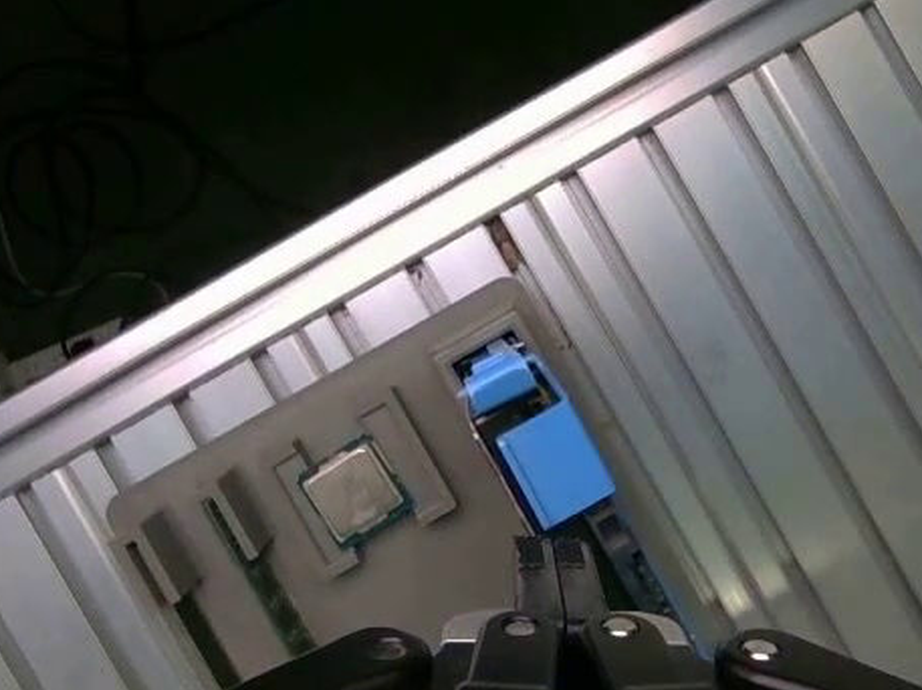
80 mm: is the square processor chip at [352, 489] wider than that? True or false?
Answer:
False
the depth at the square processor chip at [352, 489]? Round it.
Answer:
Approximately 33 cm.
